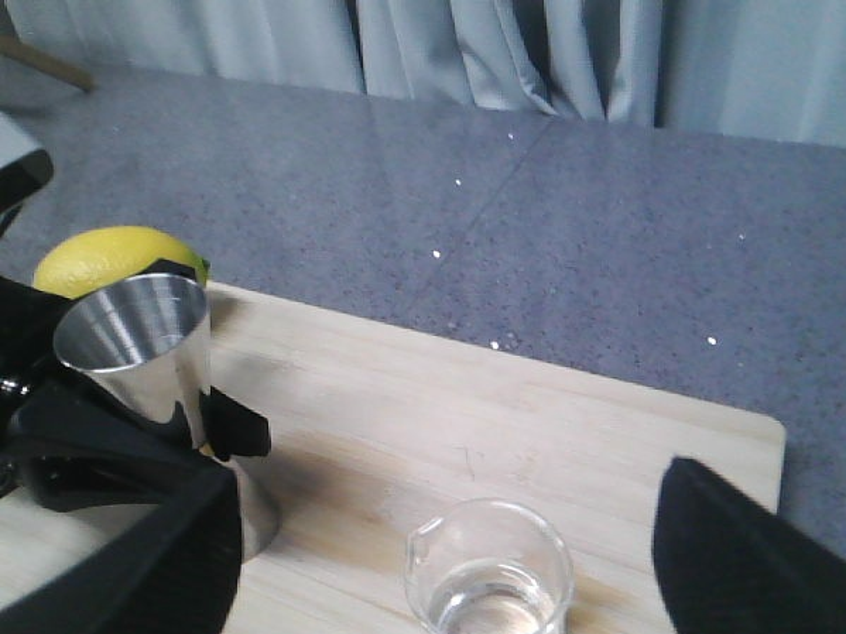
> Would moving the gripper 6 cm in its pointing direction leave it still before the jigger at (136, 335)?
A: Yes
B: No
A: Yes
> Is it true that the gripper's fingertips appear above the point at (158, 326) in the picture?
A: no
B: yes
A: no
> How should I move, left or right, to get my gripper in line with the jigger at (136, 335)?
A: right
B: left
B: left
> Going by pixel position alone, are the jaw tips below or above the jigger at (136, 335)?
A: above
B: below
B: below
